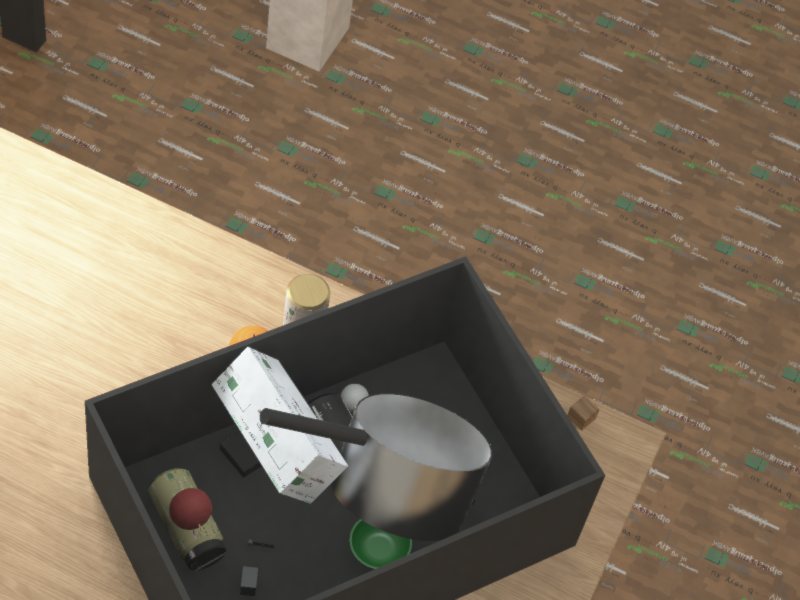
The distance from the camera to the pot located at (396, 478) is eight feet.
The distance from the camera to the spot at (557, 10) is fifteen feet.
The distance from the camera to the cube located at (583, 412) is nine feet.
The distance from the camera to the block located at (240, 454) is nine feet.
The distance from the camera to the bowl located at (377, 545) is nine feet.
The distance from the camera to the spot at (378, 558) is nine feet.
